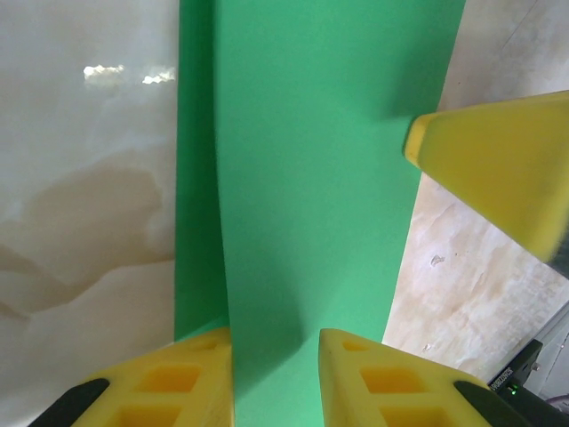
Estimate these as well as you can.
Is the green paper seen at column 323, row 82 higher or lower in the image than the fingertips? higher
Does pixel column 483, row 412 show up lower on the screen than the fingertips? yes
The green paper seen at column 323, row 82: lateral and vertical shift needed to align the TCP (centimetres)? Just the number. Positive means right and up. (1.0, 6.4)
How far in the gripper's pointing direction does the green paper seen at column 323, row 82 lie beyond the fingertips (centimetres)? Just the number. 2.4
